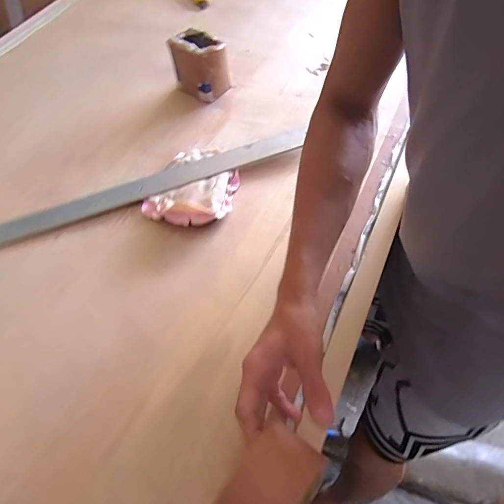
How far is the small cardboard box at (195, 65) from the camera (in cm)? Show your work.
Endpoints: (189, 28), (211, 102)
Physical size ≈ 13.8 cm
Size in the image = √((211 − 189)² + (102 − 28)²) = 77 px
Focal length ≈ 370 px
Depth = focal length × physical size / size in the image = 370 × 13.8 / 77 = 66.3 cm
